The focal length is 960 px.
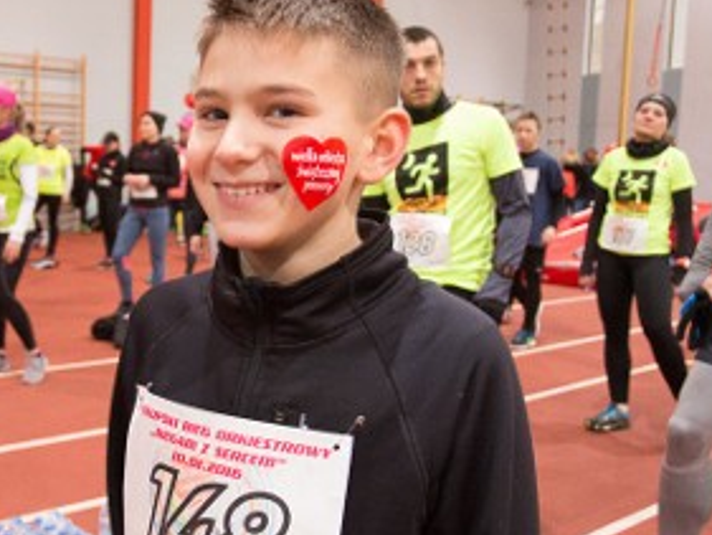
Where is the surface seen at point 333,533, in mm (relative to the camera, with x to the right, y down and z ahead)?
(-30, 338, 1204)

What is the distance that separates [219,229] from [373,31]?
0.34 meters

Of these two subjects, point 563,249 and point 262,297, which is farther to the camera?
point 563,249

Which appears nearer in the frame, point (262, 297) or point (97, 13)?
point (262, 297)

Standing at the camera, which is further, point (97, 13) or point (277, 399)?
point (97, 13)

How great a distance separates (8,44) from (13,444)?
11.7 metres

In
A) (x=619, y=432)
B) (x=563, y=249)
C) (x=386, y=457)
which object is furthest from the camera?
(x=563, y=249)

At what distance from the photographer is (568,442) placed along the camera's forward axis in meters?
5.76

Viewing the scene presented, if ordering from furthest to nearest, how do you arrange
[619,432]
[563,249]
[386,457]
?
[563,249], [619,432], [386,457]

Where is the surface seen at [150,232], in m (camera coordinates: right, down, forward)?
(-1.93, -0.33, 8.96)

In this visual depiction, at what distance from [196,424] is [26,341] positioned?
5.72 meters

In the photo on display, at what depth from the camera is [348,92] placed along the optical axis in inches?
50.1

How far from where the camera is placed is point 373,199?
421cm

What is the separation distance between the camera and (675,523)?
3214 millimetres

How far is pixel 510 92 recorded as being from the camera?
23.5 metres

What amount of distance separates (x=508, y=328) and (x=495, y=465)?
851 cm

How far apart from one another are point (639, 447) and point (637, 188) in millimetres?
1539

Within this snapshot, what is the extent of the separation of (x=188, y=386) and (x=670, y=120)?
5.33m

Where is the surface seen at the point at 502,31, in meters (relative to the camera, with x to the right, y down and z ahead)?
(3.43, -5.53, 23.06)

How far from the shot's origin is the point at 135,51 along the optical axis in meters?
16.7

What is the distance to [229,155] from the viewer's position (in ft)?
3.95

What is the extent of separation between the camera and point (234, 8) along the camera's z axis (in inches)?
50.1

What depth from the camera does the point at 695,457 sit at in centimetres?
306
